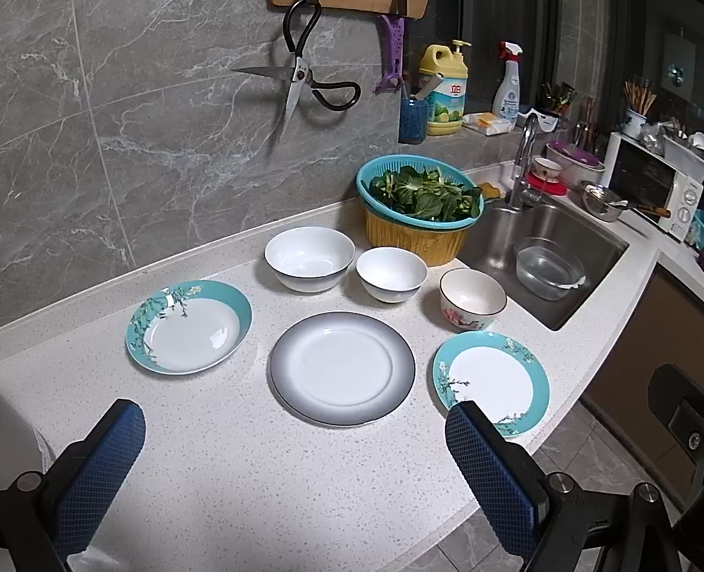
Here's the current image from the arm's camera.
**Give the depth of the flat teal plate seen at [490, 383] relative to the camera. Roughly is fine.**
About 52 centimeters.

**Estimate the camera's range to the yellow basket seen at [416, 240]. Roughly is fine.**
About 66 centimeters.

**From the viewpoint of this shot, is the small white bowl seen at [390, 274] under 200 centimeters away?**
Yes.

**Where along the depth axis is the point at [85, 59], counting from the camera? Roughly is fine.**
About 31 centimeters.

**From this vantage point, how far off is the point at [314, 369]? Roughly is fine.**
About 54 centimeters.

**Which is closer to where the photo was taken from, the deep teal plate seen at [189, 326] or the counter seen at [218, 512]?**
The counter.

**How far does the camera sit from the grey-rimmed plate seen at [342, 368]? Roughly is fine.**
About 54 centimeters.

